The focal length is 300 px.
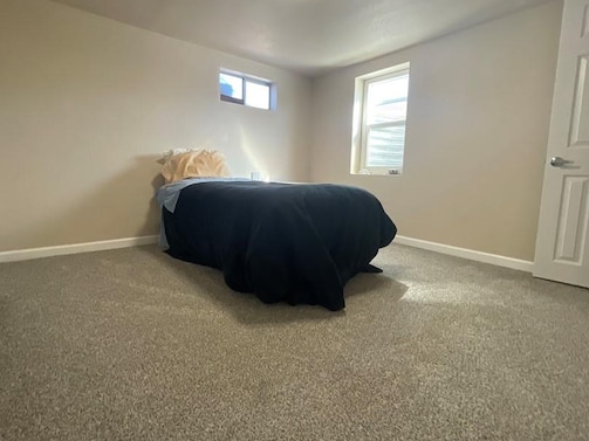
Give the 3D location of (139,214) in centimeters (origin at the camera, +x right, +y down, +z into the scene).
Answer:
(-160, -7, 297)

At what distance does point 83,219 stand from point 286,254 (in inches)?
86.2

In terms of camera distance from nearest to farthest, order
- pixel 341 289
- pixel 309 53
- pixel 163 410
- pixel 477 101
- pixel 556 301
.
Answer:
pixel 163 410 → pixel 341 289 → pixel 556 301 → pixel 477 101 → pixel 309 53

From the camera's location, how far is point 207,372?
112cm

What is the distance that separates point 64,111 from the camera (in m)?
2.45

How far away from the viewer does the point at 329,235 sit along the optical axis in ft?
5.99

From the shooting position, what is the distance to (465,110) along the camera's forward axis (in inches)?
111

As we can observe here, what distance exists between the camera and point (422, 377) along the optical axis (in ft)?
3.82

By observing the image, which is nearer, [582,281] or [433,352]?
[433,352]

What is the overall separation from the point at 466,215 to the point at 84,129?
364 centimetres

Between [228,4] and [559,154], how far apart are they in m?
2.81

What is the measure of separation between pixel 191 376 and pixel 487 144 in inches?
116

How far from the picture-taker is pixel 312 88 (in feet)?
13.8

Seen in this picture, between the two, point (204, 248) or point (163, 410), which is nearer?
point (163, 410)

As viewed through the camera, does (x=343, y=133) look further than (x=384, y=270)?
Yes

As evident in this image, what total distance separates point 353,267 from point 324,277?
0.44 metres

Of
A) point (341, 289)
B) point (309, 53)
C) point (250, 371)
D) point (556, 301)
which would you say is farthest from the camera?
point (309, 53)

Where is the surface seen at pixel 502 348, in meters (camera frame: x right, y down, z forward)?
(0.92, 0.56, 1.40)

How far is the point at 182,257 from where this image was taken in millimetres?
2585

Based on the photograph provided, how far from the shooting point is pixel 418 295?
195 centimetres

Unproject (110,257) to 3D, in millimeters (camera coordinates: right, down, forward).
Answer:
(-1612, 322, 2521)

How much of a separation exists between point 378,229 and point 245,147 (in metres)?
2.21

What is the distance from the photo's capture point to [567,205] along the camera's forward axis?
228cm
